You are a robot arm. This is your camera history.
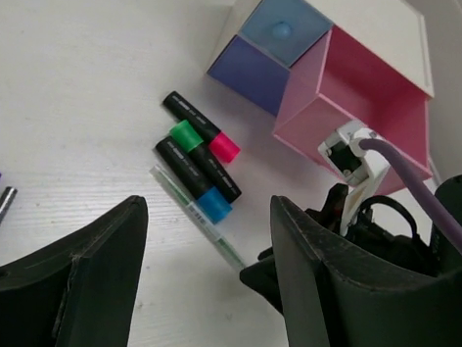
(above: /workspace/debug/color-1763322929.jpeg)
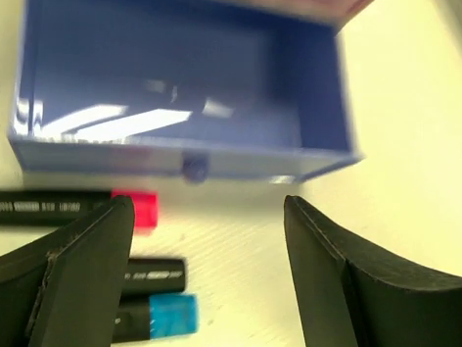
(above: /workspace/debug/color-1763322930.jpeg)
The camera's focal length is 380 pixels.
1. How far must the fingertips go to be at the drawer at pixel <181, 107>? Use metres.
0.18
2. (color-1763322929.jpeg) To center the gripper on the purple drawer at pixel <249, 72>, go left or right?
right
